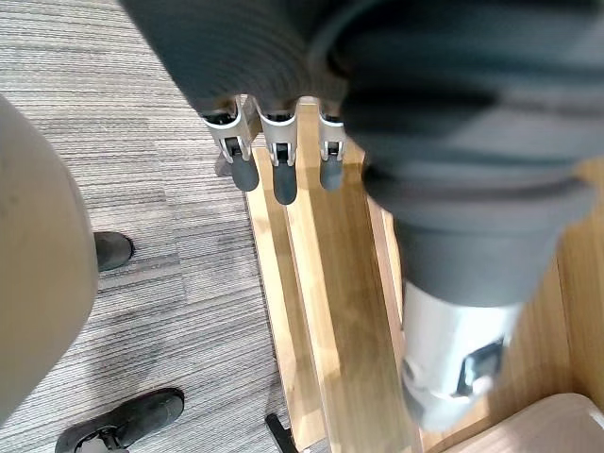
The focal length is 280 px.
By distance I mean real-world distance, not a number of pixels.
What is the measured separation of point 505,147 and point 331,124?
0.297ft

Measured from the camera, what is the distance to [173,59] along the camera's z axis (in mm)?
61

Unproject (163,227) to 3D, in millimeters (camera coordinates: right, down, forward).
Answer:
(-258, -12, 501)

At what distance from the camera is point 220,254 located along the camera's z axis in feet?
1.769

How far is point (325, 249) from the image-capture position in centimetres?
33.4

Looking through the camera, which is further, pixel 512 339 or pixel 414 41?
pixel 512 339

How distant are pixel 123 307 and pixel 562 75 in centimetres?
57.5

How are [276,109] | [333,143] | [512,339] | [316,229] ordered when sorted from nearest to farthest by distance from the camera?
[276,109]
[333,143]
[512,339]
[316,229]

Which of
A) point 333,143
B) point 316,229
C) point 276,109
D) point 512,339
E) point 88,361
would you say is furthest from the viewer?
point 88,361

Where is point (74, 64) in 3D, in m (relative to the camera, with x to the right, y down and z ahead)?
(-0.385, -0.276, 0.461)

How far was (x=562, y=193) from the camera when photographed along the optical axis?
0.144ft

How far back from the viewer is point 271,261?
0.484 metres

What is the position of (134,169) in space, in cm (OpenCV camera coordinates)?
(-30.1, -11.1, 48.7)

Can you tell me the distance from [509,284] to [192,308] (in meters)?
0.546

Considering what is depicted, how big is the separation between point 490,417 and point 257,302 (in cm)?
43.1

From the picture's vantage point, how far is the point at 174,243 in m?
0.507

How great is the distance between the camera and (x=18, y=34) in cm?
43.2

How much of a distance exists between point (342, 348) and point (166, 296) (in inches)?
13.07

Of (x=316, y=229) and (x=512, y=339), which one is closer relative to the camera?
(x=512, y=339)

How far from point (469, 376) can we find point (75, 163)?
58.5 cm

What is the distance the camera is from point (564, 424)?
0.206m

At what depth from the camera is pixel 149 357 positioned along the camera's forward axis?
0.489 metres

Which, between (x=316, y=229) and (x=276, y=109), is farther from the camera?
(x=316, y=229)
